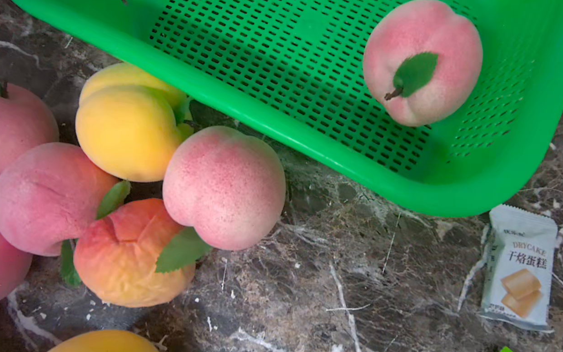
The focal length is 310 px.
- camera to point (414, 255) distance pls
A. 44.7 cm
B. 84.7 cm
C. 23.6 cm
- C
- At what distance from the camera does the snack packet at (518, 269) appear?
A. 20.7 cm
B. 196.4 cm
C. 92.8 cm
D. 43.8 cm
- A
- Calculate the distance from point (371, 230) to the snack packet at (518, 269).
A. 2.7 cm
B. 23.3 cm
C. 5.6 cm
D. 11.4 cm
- D
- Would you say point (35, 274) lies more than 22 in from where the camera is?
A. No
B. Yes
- A
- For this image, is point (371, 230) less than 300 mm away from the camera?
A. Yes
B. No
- A
